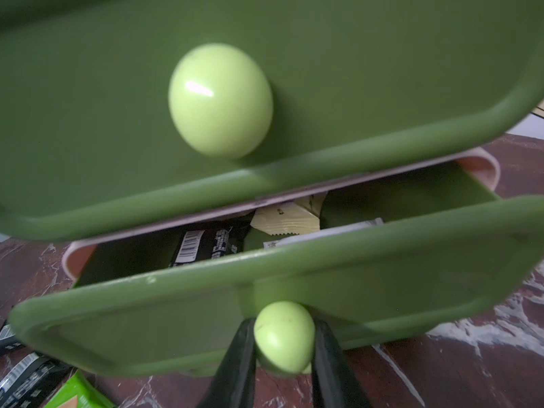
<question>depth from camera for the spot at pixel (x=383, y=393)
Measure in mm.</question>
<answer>156 millimeters</answer>
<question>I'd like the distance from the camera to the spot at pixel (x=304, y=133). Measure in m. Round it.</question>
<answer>0.07 meters</answer>
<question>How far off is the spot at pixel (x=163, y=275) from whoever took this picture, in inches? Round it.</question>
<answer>3 inches</answer>
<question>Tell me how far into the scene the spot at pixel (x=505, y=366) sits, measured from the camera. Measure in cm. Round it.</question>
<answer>15 centimeters</answer>
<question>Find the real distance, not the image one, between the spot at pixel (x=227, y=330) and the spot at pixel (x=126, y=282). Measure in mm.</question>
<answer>46 millimeters</answer>
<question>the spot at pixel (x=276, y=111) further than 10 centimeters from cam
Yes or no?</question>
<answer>No</answer>
